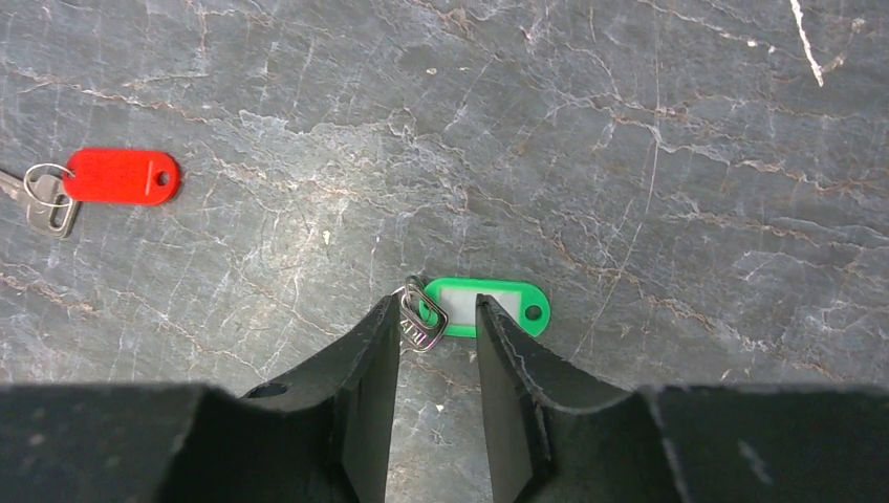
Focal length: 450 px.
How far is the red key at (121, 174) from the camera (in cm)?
17.8
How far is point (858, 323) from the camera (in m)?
0.161
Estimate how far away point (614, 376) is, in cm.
17.0
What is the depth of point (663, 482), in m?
0.034
